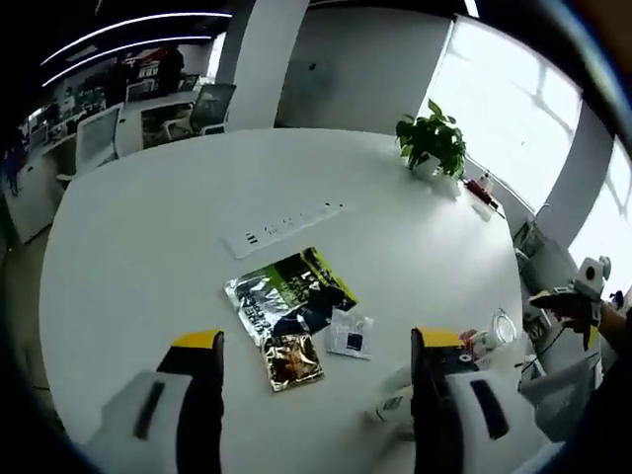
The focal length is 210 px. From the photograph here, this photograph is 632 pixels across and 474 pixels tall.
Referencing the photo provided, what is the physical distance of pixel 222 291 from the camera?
9.81 inches

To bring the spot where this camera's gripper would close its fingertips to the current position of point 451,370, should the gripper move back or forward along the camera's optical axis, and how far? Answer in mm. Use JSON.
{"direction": "back", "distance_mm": 66}

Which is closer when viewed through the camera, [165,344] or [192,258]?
[165,344]

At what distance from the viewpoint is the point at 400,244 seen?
1.391 feet

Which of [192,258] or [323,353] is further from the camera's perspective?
[192,258]

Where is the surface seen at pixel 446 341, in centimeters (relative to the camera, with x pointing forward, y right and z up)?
(7.8, 6.2, -5.1)

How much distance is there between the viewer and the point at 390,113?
2.077 m

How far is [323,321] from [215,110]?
6.063 feet

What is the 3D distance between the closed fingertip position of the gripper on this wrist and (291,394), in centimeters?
13.4

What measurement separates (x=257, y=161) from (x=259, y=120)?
90.69 inches

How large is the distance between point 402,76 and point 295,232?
2541 mm

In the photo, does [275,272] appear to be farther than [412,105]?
No

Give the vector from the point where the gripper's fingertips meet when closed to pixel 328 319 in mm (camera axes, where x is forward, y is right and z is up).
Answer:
(134, 13, -58)

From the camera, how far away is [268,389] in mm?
175

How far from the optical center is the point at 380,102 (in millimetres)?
2087

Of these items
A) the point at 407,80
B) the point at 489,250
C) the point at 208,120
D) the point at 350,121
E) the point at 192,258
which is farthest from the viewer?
the point at 350,121

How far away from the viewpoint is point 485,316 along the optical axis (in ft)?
1.044

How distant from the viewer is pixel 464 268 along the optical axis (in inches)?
16.68

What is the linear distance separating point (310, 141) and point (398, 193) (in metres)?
0.419

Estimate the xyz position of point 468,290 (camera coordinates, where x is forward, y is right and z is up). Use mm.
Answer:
(367, 331, -120)

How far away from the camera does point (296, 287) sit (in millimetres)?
283

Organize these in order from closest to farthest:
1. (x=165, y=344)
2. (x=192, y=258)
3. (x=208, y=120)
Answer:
(x=165, y=344) → (x=192, y=258) → (x=208, y=120)

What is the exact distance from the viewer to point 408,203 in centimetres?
58.6

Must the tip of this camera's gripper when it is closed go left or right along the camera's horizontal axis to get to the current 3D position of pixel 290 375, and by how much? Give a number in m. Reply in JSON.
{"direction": "left", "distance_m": 0.030}

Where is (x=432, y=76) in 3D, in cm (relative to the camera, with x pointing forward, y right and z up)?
(154.4, 124.6, 178.4)

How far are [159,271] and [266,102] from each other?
2.694m

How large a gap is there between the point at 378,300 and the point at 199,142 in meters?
0.715
